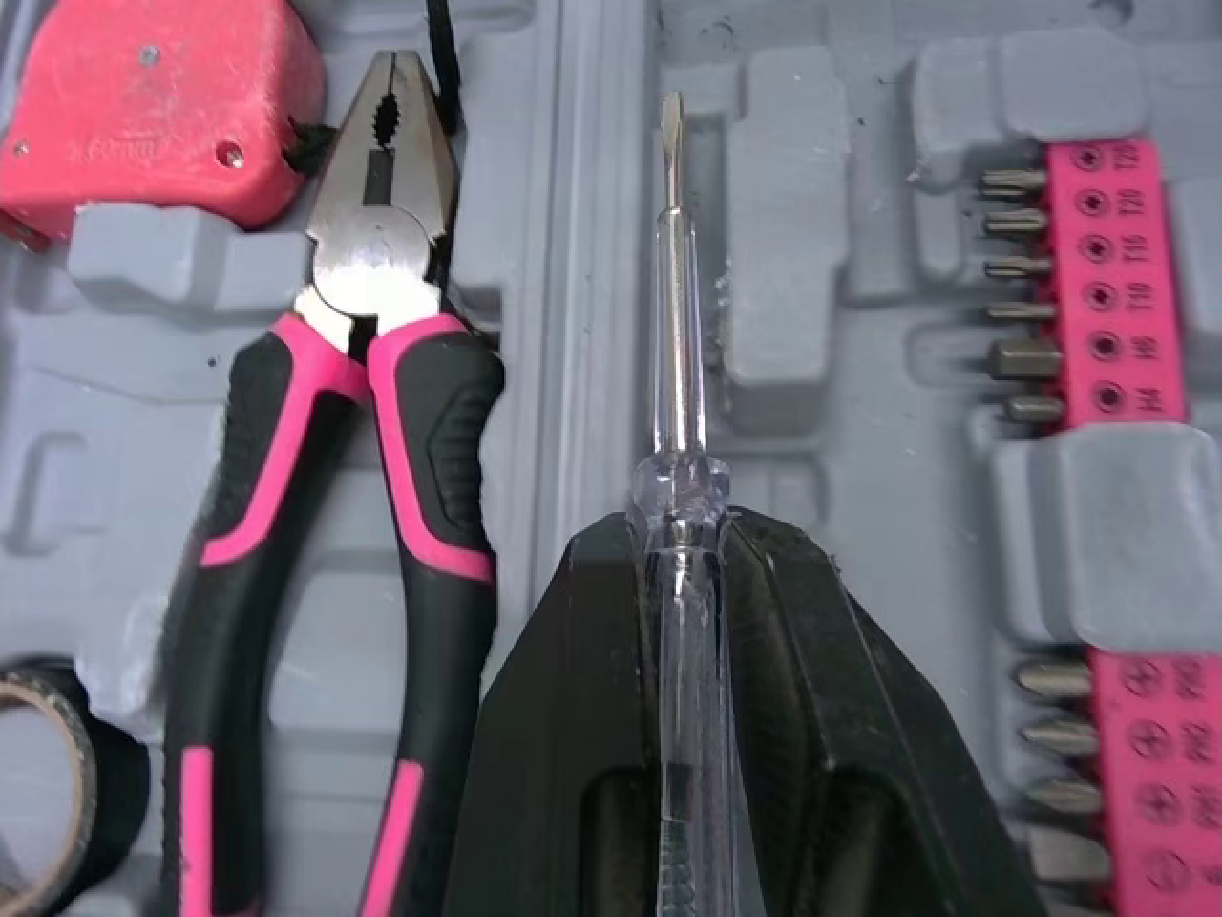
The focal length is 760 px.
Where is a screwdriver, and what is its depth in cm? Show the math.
Pixel: (680, 488)
Opposite edges: (636, 506), (726, 504)
Apparent size = sqrt((726 - 636)**2 + (506 - 504)**2) = 90 px
True size ~ 1.2 cm
Depth = focal length * true size / apparent size = 760 * 1.2 / 90 = 10.1 cm
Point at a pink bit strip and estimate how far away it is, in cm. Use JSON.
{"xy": [319, 367], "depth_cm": 12.4}
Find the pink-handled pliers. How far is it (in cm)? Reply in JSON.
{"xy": [371, 325], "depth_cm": 13.0}
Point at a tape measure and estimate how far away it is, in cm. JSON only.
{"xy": [107, 763], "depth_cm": 12.2}
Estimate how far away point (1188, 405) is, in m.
0.12
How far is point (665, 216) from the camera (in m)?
0.12
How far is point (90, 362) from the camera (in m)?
0.14
